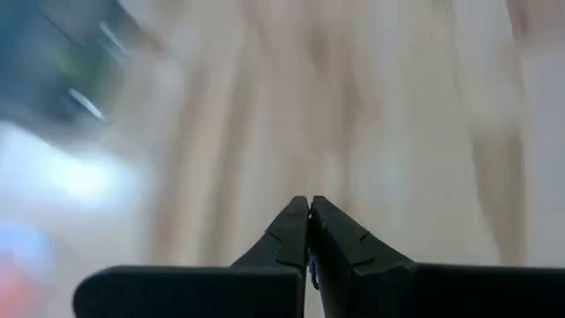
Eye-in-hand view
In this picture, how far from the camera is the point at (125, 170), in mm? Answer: 287
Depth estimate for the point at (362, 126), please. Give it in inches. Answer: 9.2
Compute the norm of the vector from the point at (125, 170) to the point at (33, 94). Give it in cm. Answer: 21.4
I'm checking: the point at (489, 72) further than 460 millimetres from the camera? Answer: Nope
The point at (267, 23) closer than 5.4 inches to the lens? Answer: Nope
